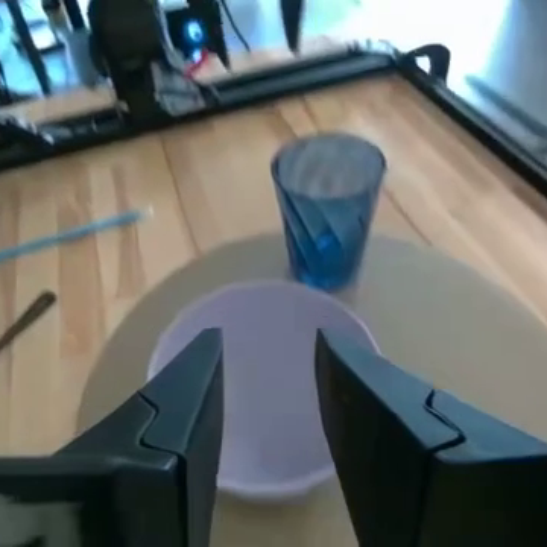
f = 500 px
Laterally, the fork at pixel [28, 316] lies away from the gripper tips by 20.7 cm left.
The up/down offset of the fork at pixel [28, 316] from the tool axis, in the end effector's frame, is 15.2 cm down.
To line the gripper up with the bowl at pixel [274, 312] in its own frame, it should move 2.0 cm right and 10.6 cm down.
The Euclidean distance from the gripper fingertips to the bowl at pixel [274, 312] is 26.6 cm.
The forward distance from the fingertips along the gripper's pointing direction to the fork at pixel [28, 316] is 32.6 cm.
